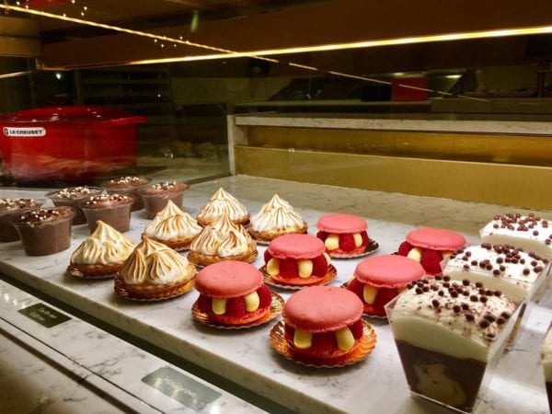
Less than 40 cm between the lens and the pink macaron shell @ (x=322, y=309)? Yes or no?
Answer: no
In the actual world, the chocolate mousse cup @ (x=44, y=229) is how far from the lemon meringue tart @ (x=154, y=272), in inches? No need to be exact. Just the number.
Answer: 9
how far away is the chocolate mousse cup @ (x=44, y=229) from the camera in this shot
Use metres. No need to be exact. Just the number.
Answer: 0.92
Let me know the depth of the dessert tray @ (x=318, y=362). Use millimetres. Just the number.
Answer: 637
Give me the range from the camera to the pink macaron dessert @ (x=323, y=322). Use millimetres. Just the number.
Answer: 636
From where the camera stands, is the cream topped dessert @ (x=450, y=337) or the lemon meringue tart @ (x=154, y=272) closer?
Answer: cream topped dessert
